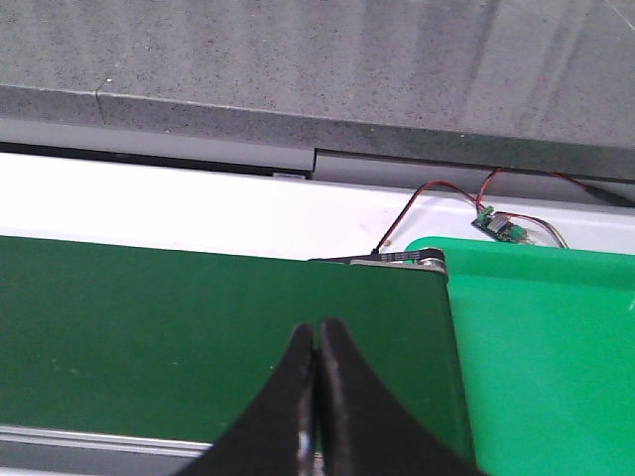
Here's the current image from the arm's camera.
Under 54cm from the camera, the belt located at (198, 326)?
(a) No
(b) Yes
b
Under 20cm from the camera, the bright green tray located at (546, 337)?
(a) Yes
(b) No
b
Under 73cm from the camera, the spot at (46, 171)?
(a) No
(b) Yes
b
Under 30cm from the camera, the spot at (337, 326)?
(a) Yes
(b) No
a
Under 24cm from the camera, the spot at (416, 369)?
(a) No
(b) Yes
a
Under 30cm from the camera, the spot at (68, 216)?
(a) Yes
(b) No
b
